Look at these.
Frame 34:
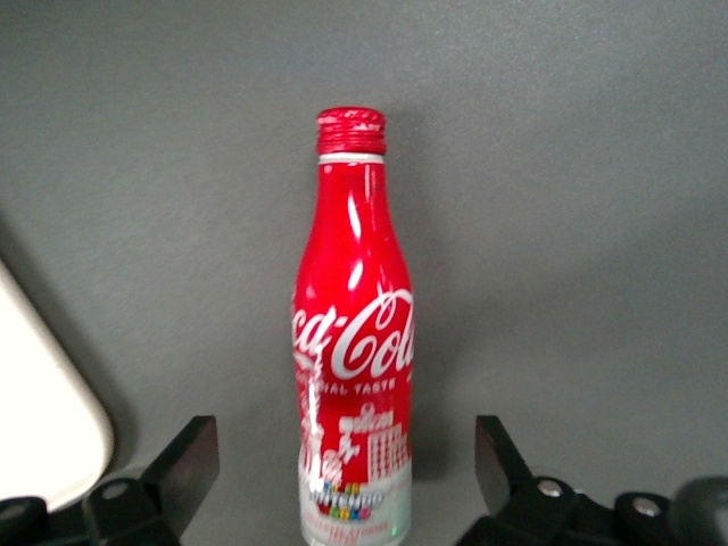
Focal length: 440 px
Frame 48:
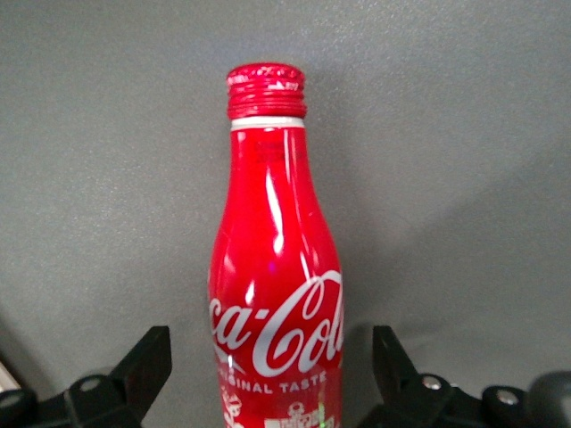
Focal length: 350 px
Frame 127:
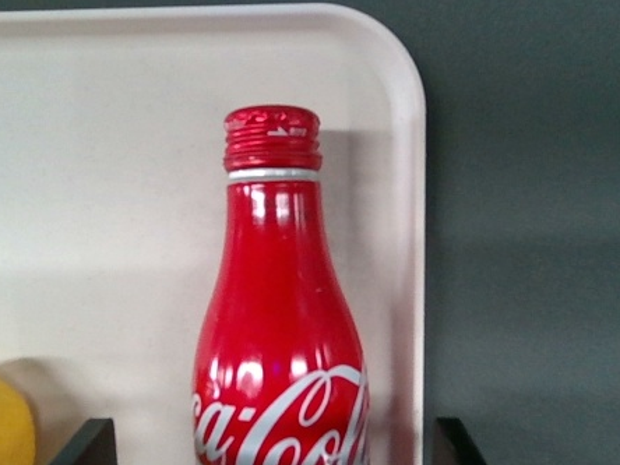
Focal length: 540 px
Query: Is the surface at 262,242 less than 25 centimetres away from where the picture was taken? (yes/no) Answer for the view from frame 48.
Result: Yes
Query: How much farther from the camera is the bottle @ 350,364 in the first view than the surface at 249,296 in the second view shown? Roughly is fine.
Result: 6 centimetres
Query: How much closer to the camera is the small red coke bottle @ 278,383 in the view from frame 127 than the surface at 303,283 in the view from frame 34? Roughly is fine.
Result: 3 centimetres
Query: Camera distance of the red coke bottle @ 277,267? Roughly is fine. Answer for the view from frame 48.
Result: 11 centimetres
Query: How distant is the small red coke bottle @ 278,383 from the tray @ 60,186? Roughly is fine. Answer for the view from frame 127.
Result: 11 centimetres
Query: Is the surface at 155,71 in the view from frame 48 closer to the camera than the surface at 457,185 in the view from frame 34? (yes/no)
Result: Yes
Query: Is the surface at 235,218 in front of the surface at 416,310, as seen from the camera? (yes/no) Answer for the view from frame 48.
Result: Yes
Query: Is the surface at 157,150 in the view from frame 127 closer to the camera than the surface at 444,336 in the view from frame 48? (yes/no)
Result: No
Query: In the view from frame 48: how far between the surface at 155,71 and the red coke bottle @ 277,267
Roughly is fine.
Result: 10 centimetres
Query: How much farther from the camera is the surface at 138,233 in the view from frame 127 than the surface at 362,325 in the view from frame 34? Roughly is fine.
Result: 3 centimetres
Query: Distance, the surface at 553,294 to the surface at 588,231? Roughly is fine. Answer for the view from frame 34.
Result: 3 centimetres
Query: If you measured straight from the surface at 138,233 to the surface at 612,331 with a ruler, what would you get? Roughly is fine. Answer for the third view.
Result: 17 centimetres
